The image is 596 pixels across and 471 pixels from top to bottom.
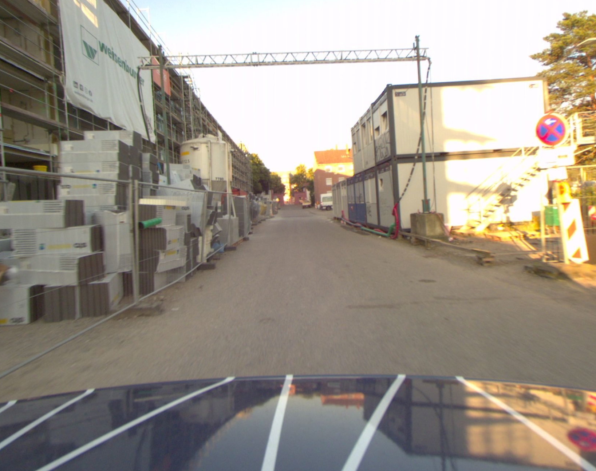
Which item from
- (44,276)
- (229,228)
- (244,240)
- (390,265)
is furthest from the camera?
(244,240)

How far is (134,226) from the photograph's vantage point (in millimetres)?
4959

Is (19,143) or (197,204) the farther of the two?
(19,143)

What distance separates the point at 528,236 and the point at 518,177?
3274 millimetres

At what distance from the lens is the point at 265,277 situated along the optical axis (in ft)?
25.7

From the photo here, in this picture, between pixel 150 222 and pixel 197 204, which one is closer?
pixel 150 222

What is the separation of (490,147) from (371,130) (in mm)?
4710

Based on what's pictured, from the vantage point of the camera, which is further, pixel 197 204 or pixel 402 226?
pixel 402 226

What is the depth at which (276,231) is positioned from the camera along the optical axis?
2025cm

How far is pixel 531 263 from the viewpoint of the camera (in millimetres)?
7737

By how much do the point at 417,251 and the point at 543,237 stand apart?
158 inches

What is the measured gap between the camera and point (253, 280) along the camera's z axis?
25.1ft

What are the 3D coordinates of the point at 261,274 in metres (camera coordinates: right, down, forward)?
(-0.88, 0.93, 8.10)

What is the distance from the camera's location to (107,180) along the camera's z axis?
5821 millimetres

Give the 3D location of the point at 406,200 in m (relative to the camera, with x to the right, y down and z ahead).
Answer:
(4.10, -1.35, 12.59)

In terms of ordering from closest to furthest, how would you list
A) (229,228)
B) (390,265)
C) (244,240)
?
(390,265), (229,228), (244,240)

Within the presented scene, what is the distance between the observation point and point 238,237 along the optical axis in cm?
1345

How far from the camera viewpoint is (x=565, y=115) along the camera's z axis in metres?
26.7

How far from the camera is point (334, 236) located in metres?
16.6

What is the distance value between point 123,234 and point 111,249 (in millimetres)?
295

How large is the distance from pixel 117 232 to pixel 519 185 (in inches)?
516

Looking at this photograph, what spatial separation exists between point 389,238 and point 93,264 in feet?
35.6

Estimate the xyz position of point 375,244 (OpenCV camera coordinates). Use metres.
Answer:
(2.96, 0.32, 12.88)
